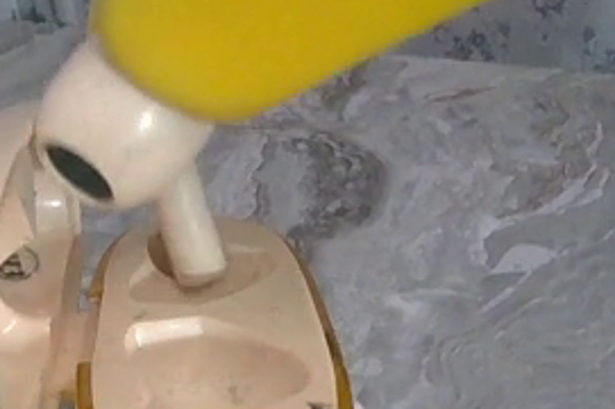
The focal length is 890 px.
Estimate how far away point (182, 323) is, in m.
0.08
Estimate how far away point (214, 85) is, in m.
0.08
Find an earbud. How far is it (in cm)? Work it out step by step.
Position in the image: (114, 144)
Endpoints: (109, 208), (188, 114)
Size in pixels = sqrt((188 - 109)^2 + (208 - 114)^2) = 123 px
Real size: about 1.1 cm
Depth = focal length * real size / size in pixels = 890 * 1.1 / 123 = 8.0 cm
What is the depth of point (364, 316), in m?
0.41
